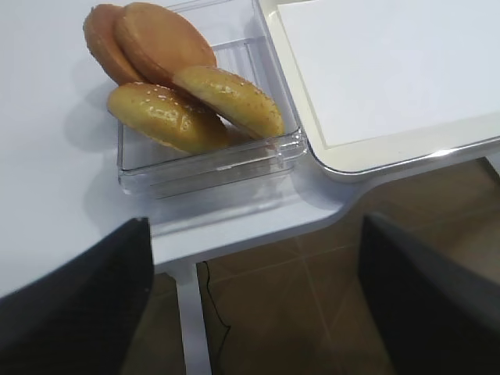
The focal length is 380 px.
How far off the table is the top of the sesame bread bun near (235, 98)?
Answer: Around 3.6 in.
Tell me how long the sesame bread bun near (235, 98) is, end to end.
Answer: Around 3.2 in.
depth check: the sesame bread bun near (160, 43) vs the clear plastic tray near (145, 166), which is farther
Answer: The sesame bread bun.
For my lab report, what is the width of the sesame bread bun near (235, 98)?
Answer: Around 1.2 in.
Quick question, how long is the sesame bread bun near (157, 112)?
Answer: Around 3.5 in.
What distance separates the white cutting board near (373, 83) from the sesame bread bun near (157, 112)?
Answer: Around 8.2 in.
